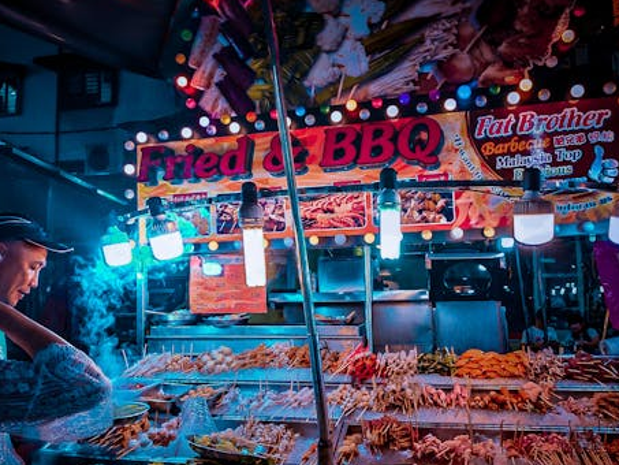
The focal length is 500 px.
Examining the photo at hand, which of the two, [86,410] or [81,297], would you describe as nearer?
[86,410]

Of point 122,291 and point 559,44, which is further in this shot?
point 122,291

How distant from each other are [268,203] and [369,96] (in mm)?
2292

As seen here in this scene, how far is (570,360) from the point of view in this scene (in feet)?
19.1

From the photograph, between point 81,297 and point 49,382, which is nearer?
point 49,382

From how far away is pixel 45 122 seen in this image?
49.0 ft

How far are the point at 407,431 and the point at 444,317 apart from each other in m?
4.54

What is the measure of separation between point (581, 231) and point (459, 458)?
12.9ft

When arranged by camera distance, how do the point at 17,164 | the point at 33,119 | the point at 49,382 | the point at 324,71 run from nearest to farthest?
the point at 49,382 → the point at 324,71 → the point at 17,164 → the point at 33,119

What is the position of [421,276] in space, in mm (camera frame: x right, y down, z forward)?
(2855, 1151, 12894)

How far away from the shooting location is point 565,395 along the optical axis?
5.43 metres

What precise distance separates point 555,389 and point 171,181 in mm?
6352

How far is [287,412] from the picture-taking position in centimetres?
525

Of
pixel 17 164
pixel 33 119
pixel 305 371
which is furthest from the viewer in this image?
pixel 33 119

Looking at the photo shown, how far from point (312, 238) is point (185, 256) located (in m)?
2.26

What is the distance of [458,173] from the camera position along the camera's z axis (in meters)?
7.28

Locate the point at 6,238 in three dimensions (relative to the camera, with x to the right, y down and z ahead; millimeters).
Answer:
(-1682, 34, 2654)

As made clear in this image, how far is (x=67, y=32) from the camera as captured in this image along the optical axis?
3.48 m

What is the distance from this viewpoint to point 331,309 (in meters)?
8.73

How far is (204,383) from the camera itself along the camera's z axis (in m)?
6.16

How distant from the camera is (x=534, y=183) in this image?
15.2 feet

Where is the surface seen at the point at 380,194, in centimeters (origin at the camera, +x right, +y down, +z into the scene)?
(65, -34, 464)

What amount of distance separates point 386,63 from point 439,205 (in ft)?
7.87
